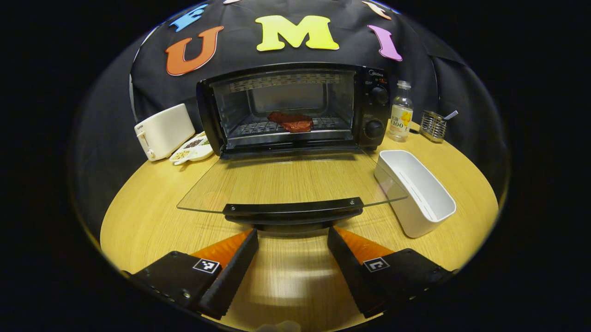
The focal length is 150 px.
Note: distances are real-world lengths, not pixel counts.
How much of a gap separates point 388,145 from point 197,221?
419mm

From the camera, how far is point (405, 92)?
0.790 feet

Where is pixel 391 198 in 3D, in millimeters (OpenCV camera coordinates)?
(127, 43, 157)

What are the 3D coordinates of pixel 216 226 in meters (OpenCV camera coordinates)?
(-0.101, 0.084, 0.159)

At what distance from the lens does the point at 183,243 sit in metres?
0.129

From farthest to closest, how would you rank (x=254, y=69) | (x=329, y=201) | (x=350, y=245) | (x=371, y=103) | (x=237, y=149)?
(x=237, y=149) > (x=371, y=103) > (x=254, y=69) > (x=329, y=201) > (x=350, y=245)

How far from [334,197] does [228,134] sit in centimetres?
24.4

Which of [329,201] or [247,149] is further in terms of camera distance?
[247,149]

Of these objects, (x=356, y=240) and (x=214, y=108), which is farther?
(x=214, y=108)

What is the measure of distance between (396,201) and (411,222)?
0.130 feet

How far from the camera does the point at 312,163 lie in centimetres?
26.6

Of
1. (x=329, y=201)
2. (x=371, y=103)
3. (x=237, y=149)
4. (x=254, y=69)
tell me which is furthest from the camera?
(x=237, y=149)

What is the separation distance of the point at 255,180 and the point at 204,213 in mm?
103

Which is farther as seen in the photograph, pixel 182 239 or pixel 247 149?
pixel 247 149

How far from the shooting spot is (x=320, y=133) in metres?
0.262

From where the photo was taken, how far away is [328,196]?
19.4cm

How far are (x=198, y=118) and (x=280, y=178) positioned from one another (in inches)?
21.09

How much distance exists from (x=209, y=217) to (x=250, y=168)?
129 mm

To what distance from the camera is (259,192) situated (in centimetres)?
21.4

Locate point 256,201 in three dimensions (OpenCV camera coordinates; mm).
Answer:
(-53, 51, 197)

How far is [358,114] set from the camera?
0.726 feet

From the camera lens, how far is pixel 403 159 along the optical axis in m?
0.201

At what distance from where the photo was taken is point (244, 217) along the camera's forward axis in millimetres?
132
